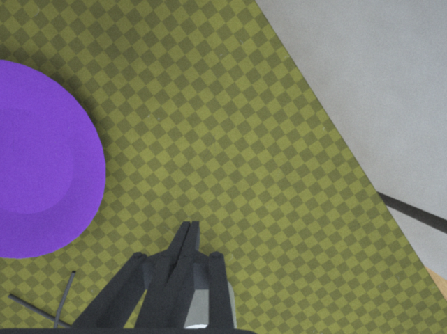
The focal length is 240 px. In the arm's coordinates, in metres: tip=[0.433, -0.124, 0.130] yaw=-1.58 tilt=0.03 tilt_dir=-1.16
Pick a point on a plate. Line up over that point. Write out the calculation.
Plate: pixel (44, 164)
Spot straight below the gripper: (200, 195)
Error right in the image ≈ -0.163 m
Error up in the image ≈ 0.038 m
Image right, in the arm's axes = (cos(yaw), sin(yaw)) = (cos(-1.58), sin(-1.58)) = (-0.009, -1.000)
Image up, in the arm's axes = (-sin(yaw), cos(yaw)) = (1.000, -0.009)
Move = error right * image right + error up * image up = -0.163 * (-0.009, -1.000) + 0.038 * (1.000, -0.009) = (0.039, 0.163) m
Target = tip + move = (0.433, -0.124) + (0.039, 0.163) = (0.472, 0.039) m
Distance to move = sqrt(0.039^2 + 0.163^2) = 0.168 m
Lined up already (within 0.02 m)? 0.168 >= 0.02, so no
